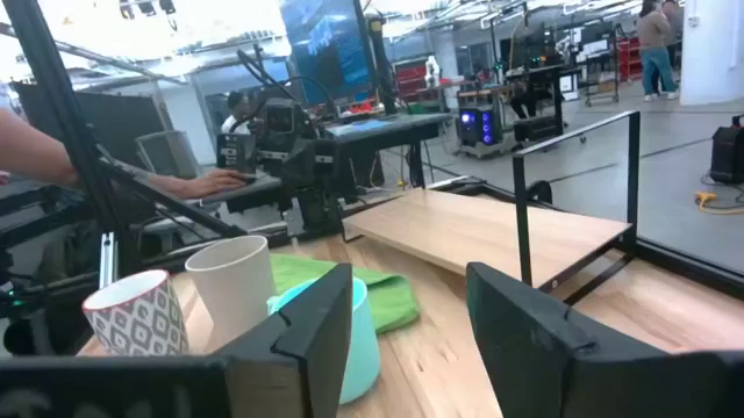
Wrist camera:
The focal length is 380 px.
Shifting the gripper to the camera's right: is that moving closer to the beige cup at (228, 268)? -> no
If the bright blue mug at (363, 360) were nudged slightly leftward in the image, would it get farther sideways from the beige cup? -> no
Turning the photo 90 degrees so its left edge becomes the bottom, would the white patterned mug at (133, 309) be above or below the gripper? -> below
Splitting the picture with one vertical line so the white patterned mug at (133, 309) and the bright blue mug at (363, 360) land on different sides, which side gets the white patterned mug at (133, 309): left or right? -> left
